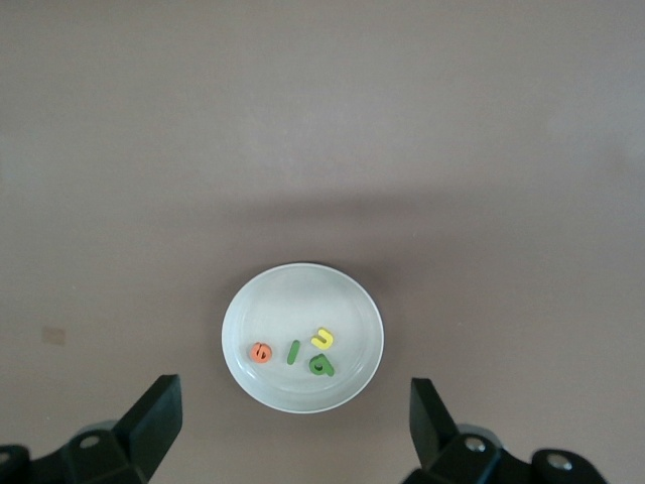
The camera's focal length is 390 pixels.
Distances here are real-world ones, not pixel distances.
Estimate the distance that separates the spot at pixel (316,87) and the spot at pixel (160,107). around 18.2 centimetres
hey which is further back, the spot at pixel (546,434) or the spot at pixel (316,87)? the spot at pixel (546,434)
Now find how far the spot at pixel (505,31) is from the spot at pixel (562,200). around 20.8 centimetres
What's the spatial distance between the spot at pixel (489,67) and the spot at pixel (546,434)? around 48.6 centimetres
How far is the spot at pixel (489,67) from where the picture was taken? around 44.1 centimetres
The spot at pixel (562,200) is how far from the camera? around 47.1 centimetres
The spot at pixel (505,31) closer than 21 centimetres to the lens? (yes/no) no
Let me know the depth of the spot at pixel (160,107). around 44.9 centimetres
